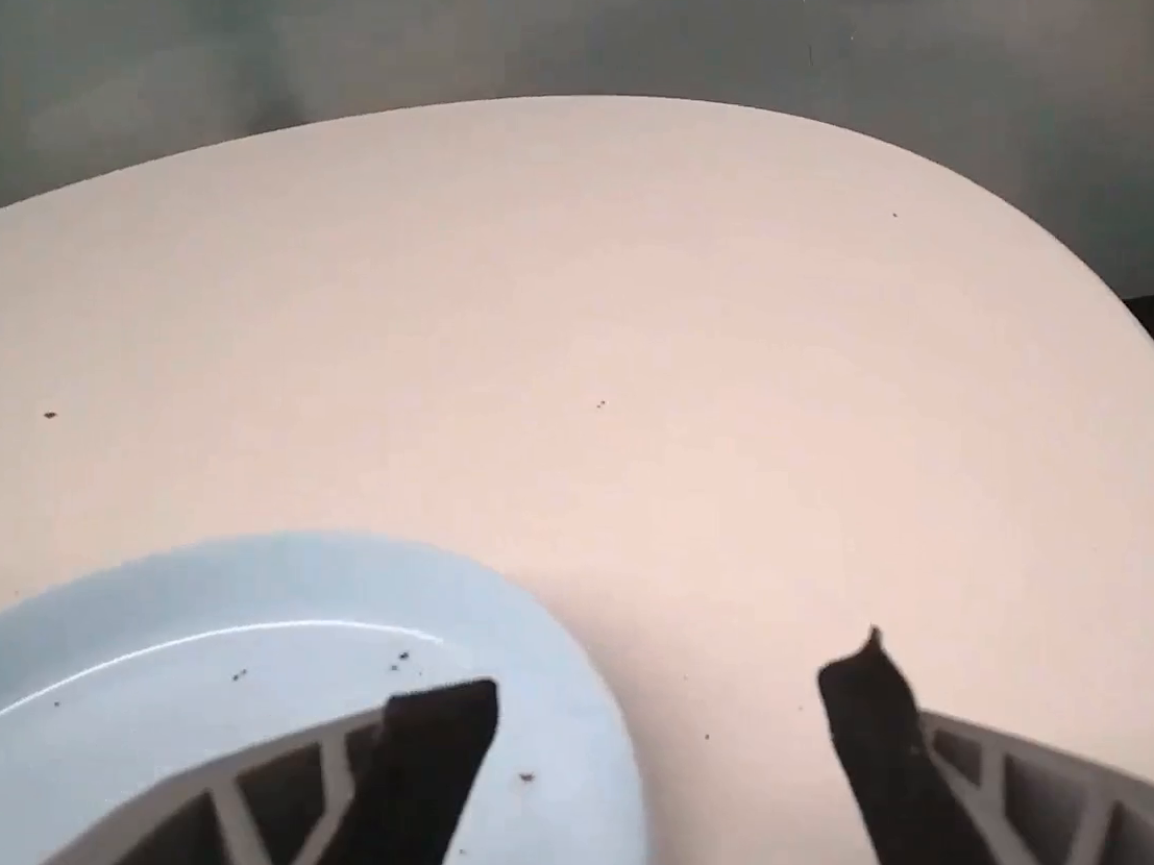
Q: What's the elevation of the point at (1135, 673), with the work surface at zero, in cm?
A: 0.0 cm
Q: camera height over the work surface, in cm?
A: 14.3 cm
